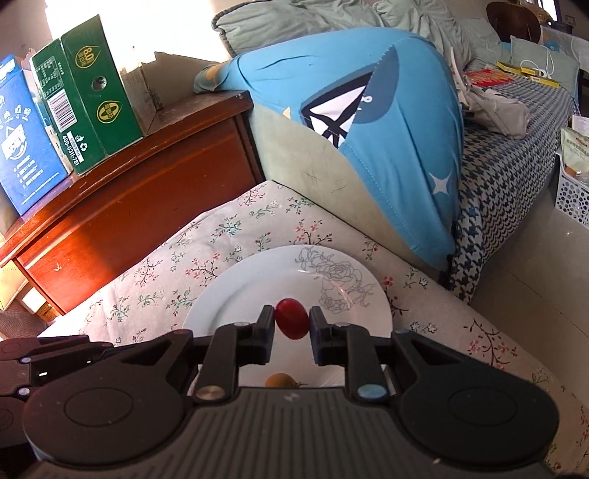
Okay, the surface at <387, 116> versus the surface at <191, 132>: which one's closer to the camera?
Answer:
Pretty sure it's the surface at <387, 116>.
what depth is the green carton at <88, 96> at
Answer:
Roughly 0.233m from the viewpoint.
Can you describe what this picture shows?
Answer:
A black gripper holds a small red item above a white plate on a floral cloth, with a wooden cabinet, cartons and a patterned couch or bed behind it.
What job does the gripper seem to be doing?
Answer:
Picking or placing small food-like items
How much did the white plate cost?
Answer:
I can't tell the plate's price from a photo.
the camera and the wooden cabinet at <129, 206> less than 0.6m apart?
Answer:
yes
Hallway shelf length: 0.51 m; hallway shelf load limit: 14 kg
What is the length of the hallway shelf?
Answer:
The hallway shelf is 0.51 m long.
